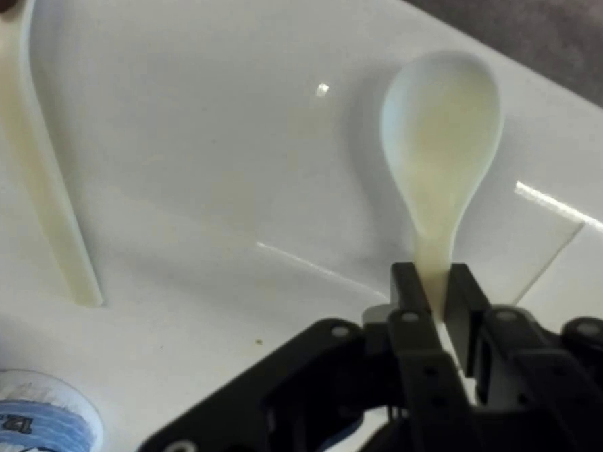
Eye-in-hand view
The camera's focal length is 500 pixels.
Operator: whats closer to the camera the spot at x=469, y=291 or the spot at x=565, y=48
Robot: The spot at x=469, y=291.
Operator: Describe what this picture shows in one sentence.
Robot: A black gripper is at the handle of a pale spoon over a glossy white surface, with another pale handle on the left and part of a round blue and white item at the bottom left.
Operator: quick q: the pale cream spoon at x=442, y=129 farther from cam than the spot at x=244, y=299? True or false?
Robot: False.
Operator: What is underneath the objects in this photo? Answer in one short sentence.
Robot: A glossy white surface is underneath them.
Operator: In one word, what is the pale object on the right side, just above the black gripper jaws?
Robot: Spoon
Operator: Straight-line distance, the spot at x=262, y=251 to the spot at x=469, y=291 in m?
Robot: 0.078 m.
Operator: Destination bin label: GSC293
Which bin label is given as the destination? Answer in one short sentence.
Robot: The destination bin label is GSC293.
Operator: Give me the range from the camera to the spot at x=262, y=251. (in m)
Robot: 0.185 m.
